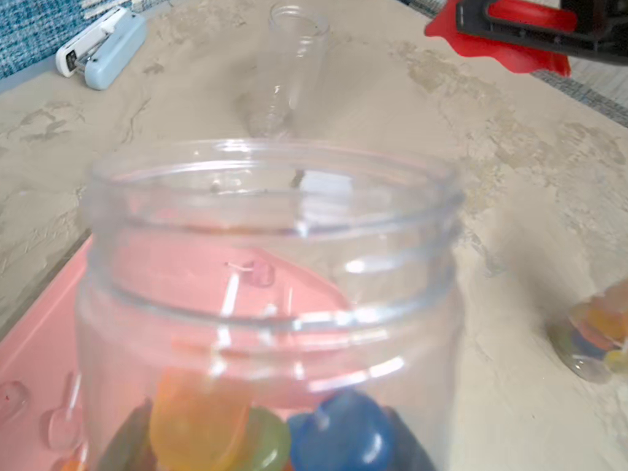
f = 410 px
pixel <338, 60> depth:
491mm.
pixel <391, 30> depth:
550mm.
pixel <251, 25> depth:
492mm.
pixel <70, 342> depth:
267mm.
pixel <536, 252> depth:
405mm.
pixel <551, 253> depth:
410mm.
